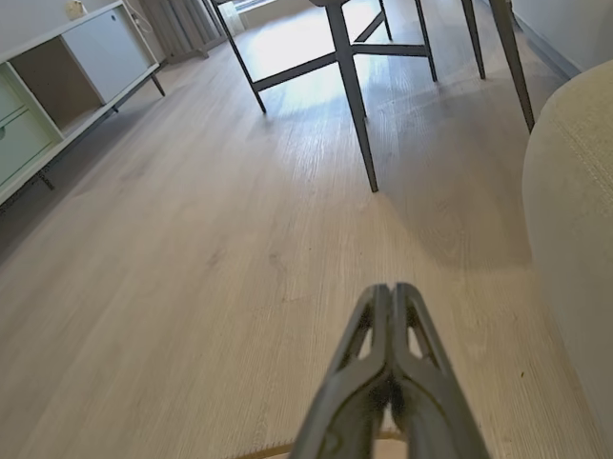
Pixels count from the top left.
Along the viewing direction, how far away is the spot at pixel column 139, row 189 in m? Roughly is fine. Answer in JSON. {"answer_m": 1.8}
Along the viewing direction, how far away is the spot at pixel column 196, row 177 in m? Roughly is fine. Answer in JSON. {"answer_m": 1.6}
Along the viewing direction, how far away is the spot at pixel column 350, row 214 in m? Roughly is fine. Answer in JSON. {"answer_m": 1.1}
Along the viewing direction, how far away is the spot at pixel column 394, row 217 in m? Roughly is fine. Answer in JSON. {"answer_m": 1.0}
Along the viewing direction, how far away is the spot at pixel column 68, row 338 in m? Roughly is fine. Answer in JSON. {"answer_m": 1.1}
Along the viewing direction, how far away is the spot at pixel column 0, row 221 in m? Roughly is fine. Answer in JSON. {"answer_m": 2.1}
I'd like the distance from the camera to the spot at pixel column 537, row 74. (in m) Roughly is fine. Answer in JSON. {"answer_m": 1.2}
